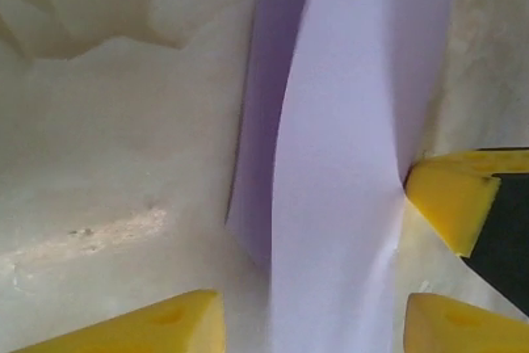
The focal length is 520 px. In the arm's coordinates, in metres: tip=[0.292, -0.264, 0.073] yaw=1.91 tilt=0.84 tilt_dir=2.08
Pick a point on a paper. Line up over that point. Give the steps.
Paper: at (364, 62)
Going straight down, the gripper lands at: (145, 213)
Gap right in the picture ≈ 0.080 m
Gap up in the picture ≈ 0.027 m
Picture right, in the arm's axes = (cos(yaw), sin(yaw)) = (cos(1.91), sin(1.91)) = (-0.333, 0.943)
Picture up, in the arm's axes = (-sin(yaw), cos(yaw)) = (-0.943, -0.333)
Move = gap right * picture right + gap up * picture up = 0.080 * (-0.333, 0.943) + 0.027 * (-0.943, -0.333) = (-0.052, 0.066) m
New position = tip + move = (0.292, -0.264) + (-0.052, 0.066) = (0.240, -0.198) m
Length of the move = sqrt((-0.052)^2 + 0.066^2) = 0.084 m
Lined up before moving (within 0.02 m)? 0.084 >= 0.02, so no
